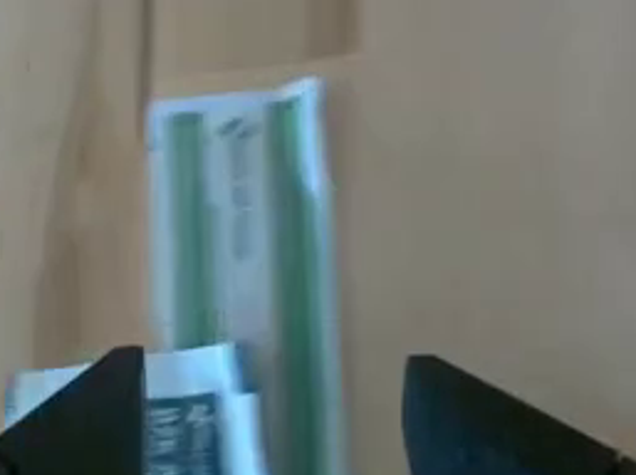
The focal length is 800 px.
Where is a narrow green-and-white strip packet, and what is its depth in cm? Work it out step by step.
Pixel: (238, 176)
Opposite edges: (160, 338), (337, 327)
Apparent size = sqrt((337 - 160)^2 + (338 - 327)^2) = 177 px
Actual size ≈ 3.4 cm
Depth = focal length * actual size / apparent size = 800 * 3.4 / 177 = 15.4 cm
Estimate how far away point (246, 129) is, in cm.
15.6
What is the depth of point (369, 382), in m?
0.138
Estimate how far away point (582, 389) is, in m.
0.126
